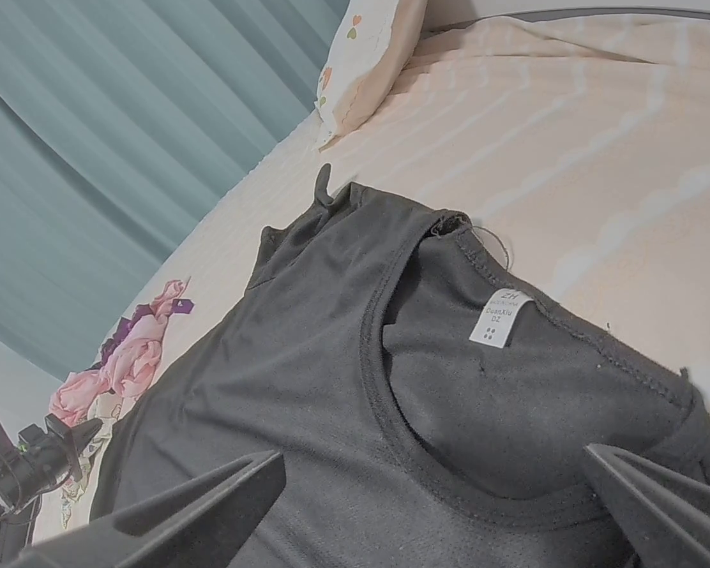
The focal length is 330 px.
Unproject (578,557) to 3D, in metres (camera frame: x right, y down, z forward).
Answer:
(0.061, 0.081, 0.064)

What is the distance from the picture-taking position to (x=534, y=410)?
106 mm

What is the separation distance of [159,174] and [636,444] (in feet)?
6.123

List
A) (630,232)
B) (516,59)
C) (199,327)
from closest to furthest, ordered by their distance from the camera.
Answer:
(630,232) < (516,59) < (199,327)

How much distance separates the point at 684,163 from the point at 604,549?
7.24 inches

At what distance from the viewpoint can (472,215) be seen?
204 mm

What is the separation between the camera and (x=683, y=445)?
5.9 centimetres

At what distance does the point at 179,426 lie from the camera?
0.302m

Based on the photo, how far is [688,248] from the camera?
0.093 m

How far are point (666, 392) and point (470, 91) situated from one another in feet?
1.266

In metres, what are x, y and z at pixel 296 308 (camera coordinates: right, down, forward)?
(-0.047, 0.019, 0.265)

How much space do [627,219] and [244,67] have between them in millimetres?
1607

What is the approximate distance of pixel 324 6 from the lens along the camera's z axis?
1186 mm

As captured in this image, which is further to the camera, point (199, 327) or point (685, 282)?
point (199, 327)

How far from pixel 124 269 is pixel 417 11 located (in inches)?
75.52

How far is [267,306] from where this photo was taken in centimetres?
30.4

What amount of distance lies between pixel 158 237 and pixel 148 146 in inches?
18.65

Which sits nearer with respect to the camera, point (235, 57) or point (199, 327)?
point (199, 327)

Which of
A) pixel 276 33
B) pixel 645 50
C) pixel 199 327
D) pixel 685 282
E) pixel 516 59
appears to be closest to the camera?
pixel 685 282

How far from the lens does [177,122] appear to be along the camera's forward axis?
4.536ft

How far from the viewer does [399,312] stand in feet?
0.606

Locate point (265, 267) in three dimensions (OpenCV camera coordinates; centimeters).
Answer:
(-9.0, -1.7, 33.8)

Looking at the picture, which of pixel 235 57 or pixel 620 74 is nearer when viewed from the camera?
pixel 620 74
